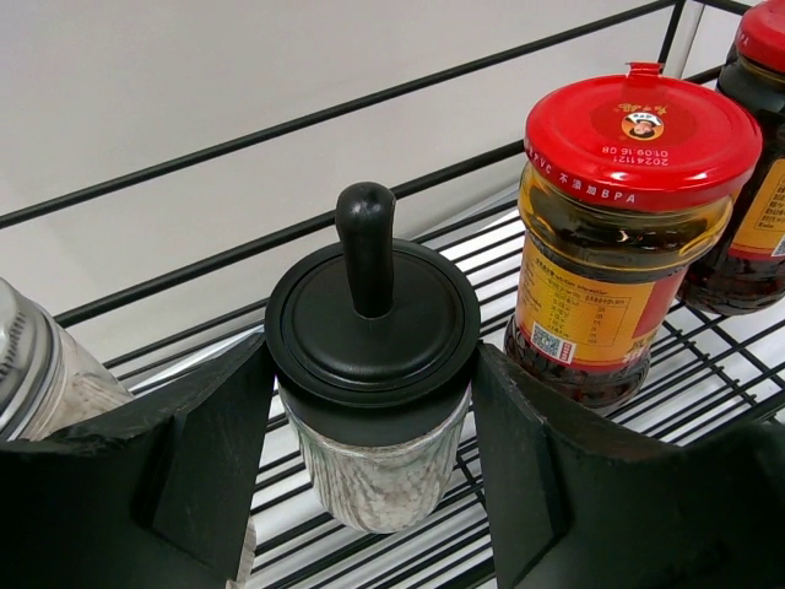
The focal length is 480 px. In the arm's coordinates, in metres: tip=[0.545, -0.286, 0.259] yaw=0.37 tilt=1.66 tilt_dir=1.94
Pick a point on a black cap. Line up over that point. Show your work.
Black cap: pixel (374, 315)
Spot straight below the gripper: (372, 352)
Offset right in the picture ≈ 0.005 m
Offset up in the picture ≈ -0.007 m (measured parallel to the ground, though from here the point appears above the landing spot)
Picture right, in the arm's axes = (cos(yaw), sin(yaw)) = (cos(0.37), sin(0.37)) = (0.932, 0.362)
Picture up, in the arm's axes = (-sin(yaw), cos(yaw)) = (-0.362, 0.932)
Move = offset right × picture right + offset up × picture up = 0.005 × (0.932, 0.362) + (-0.007) × (-0.362, 0.932) = (0.007, -0.005) m
Target = tip + move = (0.545, -0.286) + (0.007, -0.005) = (0.552, -0.291) m
Length of the move = √(0.007² + (-0.005)²) = 0.009 m
Already lined up (within 0.02 m)? 0.009 < 0.02, so yes
